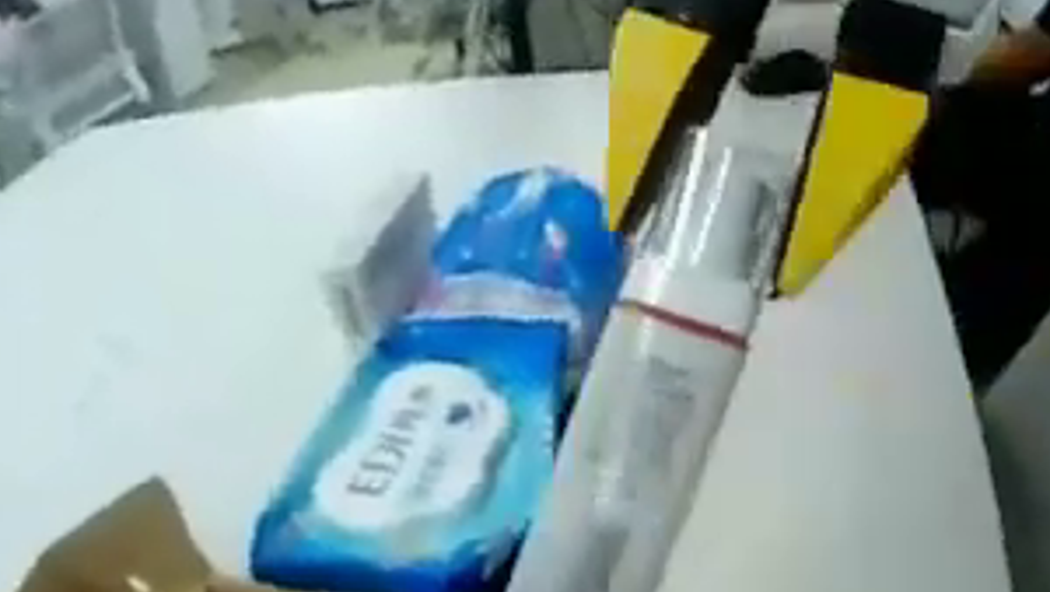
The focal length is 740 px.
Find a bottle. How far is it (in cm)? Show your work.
Pixel: (673, 341)
Opposite edges: (583, 394), (708, 441)
Apparent size = √((708 − 583)² + (441 − 394)²) = 134 px
Physical size ≈ 2.6 cm
Distance = focal length × physical size / apparent size = 740 × 2.6 / 134 = 14.4 cm
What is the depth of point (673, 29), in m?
0.15
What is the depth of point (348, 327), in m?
0.43
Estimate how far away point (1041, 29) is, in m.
1.12
